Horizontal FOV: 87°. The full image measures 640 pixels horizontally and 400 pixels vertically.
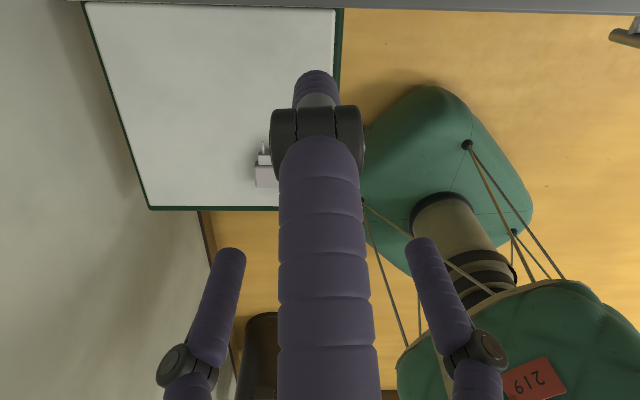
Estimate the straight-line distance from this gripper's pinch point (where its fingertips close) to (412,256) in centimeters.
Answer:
4.2

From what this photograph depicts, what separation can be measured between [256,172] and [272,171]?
24 mm

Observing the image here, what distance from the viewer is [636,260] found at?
4.431 ft

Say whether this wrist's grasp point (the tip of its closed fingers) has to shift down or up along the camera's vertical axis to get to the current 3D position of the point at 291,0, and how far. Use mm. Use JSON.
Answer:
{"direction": "up", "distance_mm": 78}

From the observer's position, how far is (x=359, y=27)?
0.831m

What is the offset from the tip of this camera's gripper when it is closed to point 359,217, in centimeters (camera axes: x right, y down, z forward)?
(0.5, -0.4, -7.9)

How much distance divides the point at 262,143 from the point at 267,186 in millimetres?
69

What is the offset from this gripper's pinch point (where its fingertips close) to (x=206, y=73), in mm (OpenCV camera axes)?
(-152, -175, 318)

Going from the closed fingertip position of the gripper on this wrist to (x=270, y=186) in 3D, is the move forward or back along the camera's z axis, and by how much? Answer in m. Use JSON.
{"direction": "forward", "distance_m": 0.396}

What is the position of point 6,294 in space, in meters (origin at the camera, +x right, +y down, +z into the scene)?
(-0.351, 0.106, 0.380)

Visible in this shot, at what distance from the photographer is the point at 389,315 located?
1507 millimetres

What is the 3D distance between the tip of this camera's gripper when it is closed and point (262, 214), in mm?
1043

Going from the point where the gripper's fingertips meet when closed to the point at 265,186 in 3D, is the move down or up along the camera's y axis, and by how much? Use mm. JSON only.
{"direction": "up", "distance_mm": 28}

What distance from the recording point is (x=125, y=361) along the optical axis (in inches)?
24.88

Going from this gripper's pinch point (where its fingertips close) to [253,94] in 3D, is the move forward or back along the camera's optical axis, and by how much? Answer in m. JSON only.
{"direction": "forward", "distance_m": 0.336}

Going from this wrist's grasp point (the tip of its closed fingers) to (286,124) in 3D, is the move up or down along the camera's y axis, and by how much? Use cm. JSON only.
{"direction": "up", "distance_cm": 2.0}

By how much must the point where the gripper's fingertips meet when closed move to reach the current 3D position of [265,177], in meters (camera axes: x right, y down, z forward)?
(-0.085, -0.042, 0.386)

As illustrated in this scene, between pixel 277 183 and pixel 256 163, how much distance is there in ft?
0.144

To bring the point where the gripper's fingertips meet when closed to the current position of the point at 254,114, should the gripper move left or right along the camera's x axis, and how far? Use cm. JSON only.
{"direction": "left", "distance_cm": 9.5}

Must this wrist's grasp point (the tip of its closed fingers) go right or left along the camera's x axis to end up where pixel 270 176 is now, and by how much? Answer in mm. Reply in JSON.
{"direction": "left", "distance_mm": 77}
